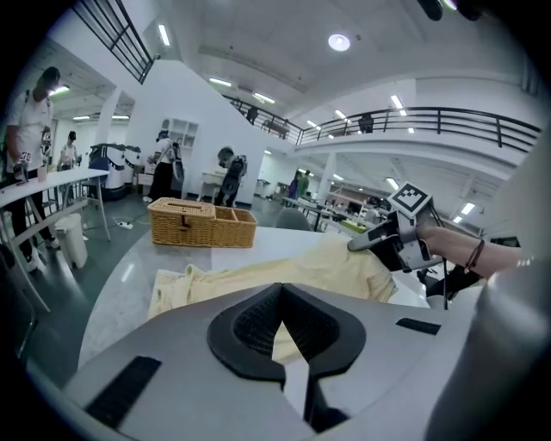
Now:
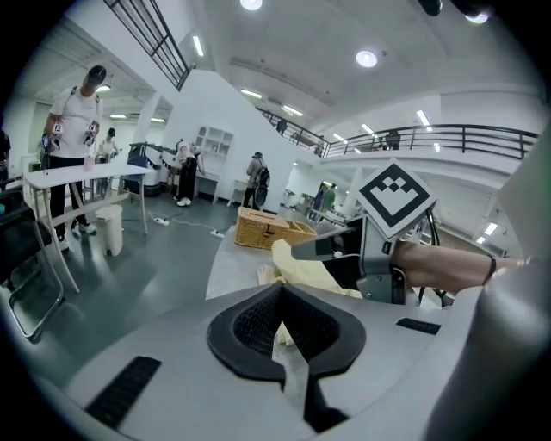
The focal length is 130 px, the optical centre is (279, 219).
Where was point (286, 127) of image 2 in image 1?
[257, 114]
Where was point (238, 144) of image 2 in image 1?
[205, 134]
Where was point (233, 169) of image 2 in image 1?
[200, 161]
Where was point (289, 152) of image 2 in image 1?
[260, 141]
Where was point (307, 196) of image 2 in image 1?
[283, 185]
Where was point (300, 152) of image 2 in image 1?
[272, 140]
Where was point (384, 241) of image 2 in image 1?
moved
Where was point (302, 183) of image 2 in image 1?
[276, 171]
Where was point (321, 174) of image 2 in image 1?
[295, 161]
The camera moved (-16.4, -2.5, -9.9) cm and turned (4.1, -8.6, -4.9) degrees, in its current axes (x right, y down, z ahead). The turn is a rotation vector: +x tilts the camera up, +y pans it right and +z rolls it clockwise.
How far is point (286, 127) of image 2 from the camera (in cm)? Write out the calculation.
Match in image 1: (257, 114)
Lens distortion: too large to triangulate
Depth: about 516.6 cm
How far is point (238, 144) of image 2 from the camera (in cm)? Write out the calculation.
Match in image 1: (205, 134)
Lens distortion: too large to triangulate
Depth: about 322.7 cm
